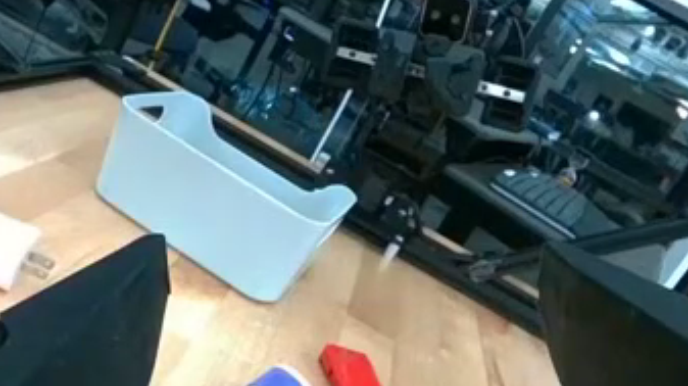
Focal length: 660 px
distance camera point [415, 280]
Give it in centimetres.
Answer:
74.0 cm
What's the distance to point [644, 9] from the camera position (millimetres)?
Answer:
3255 mm
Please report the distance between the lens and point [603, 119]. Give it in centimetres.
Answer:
339.9 cm
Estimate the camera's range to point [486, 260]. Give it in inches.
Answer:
31.1 in
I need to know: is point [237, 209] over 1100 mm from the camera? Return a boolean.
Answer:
false
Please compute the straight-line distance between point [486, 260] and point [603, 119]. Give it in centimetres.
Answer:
287.6 cm
